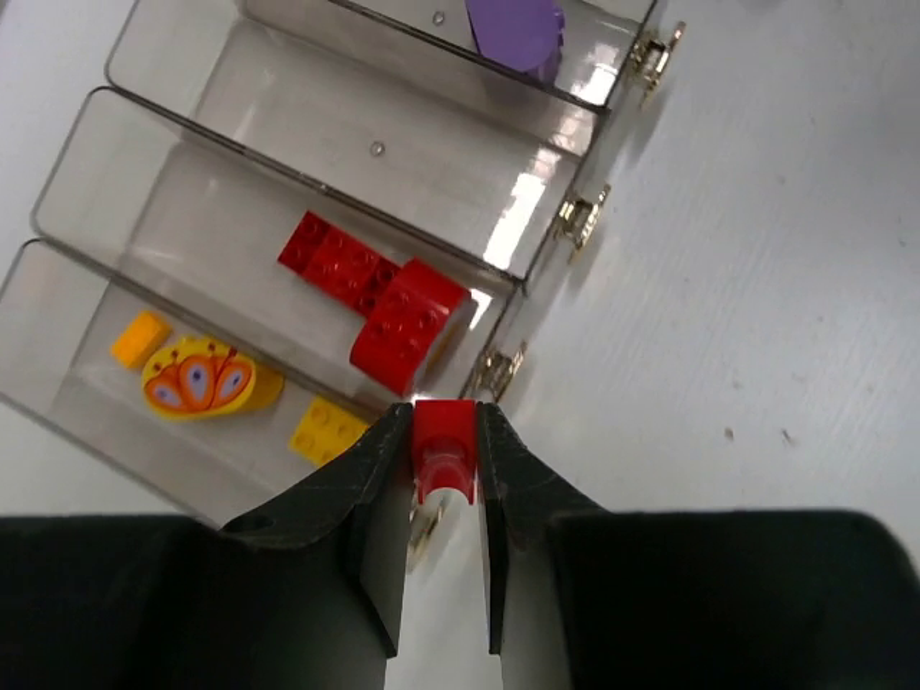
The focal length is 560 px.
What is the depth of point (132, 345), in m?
0.312
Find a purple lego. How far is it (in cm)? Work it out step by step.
Position in the image: (515, 30)
Edge pixels: (475, 42), (562, 42)
Span in the image = 562 - 475 = 87 px
Physical span ~ 4.2 cm
Depth = focal length * physical span / span in the image = 560 * 4.2 / 87 = 27.0 cm
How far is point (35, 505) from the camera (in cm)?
33.0
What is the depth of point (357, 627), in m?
0.086
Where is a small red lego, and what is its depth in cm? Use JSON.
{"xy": [442, 434], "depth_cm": 14.2}
